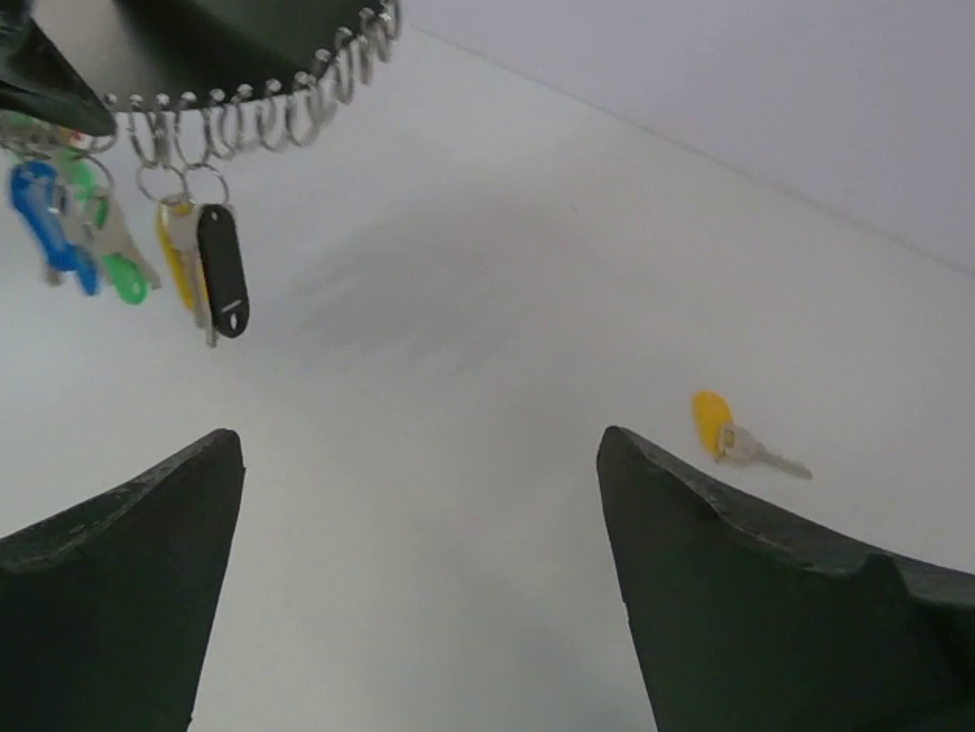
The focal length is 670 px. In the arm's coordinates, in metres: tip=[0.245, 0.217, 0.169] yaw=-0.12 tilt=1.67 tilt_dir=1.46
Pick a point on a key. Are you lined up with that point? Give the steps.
Key: pixel (745, 450)
Going straight down, the gripper lands at: (403, 699)
Gap right in the image ≈ 0.188 m
Gap up in the image ≈ 0.135 m
Image right, in the arm's axes = (cos(yaw), sin(yaw)) = (cos(-0.12), sin(-0.12)) = (0.993, -0.120)
Image up, in the arm's axes = (-sin(yaw), cos(yaw)) = (0.120, 0.993)
Move = gap right × image right + gap up × image up = 0.188 × (0.993, -0.120) + 0.135 × (0.120, 0.993) = (0.203, 0.111) m
Goal = tip + move = (0.245, 0.217) + (0.203, 0.111) = (0.448, 0.328) m
Length of the move = √(0.203² + 0.111²) = 0.231 m
Lined up (within 0.02 m)? 0.231 ≥ 0.02, so no
